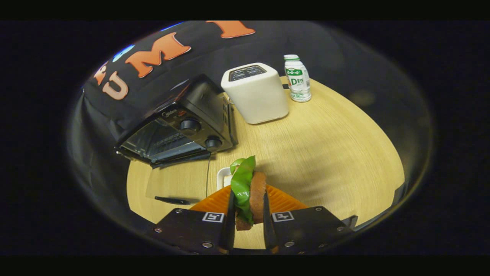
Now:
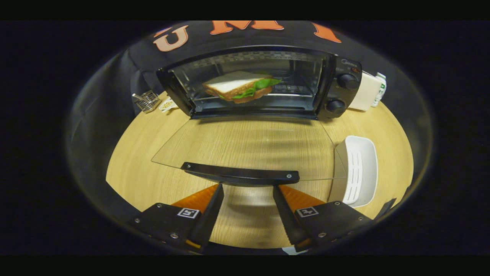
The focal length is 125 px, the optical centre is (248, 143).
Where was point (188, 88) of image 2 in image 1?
[138, 151]
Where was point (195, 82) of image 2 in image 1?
[141, 145]
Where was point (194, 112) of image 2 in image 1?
[152, 164]
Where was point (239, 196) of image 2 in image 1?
hidden
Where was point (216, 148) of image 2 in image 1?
[168, 186]
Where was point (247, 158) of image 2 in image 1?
[181, 192]
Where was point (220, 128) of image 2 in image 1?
[169, 171]
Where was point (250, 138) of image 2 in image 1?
[181, 177]
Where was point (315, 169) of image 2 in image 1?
hidden
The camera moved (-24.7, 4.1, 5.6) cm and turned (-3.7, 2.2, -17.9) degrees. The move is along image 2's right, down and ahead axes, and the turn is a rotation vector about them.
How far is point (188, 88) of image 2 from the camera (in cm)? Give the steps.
In image 1: (138, 151)
Lens distortion: too large to triangulate
Depth by eye ≈ 26.0 cm
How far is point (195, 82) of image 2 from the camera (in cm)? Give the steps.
In image 1: (141, 145)
Lens distortion: too large to triangulate
Depth by eye ≈ 26.5 cm
